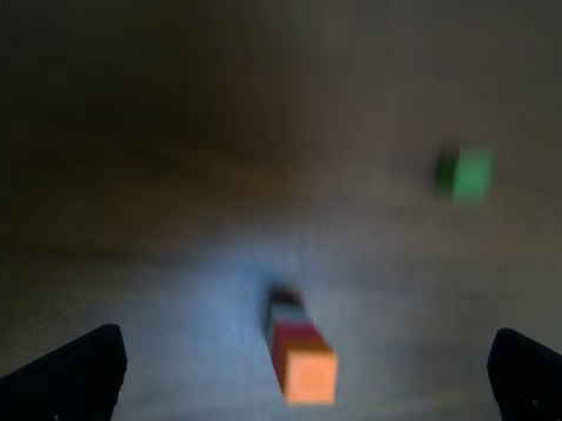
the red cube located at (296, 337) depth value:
9 inches.
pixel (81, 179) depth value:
10 inches.
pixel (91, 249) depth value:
10 inches.
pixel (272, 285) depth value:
11 inches.
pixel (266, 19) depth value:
11 inches.
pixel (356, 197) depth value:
11 inches.
